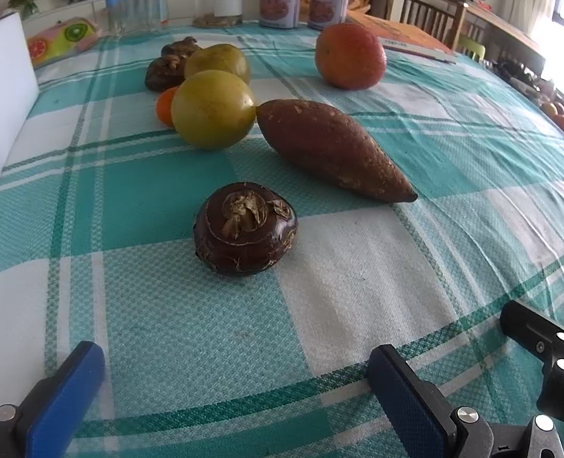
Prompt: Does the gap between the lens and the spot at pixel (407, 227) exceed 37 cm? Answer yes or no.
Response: no

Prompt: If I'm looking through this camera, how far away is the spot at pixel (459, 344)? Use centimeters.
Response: approximately 12.3 cm

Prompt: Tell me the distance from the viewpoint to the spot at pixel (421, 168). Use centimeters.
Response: approximately 21.3 cm

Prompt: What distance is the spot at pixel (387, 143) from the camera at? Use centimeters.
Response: approximately 22.5 cm

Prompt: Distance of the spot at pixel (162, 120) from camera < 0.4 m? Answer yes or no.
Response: yes

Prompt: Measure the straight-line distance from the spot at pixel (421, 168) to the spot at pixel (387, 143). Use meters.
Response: approximately 0.032 m

